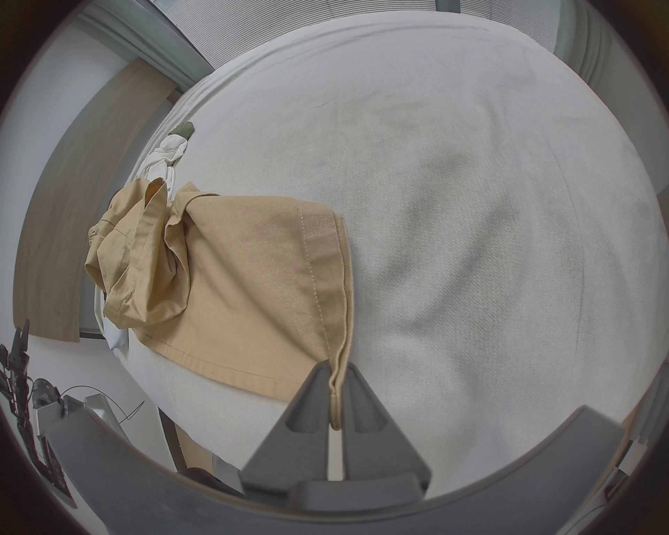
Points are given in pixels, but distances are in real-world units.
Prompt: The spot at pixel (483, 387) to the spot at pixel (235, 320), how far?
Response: 7.7 inches

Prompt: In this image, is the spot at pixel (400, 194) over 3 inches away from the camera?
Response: yes

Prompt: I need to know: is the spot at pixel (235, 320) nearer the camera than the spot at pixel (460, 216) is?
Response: no

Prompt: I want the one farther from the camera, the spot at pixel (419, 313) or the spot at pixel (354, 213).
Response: the spot at pixel (354, 213)

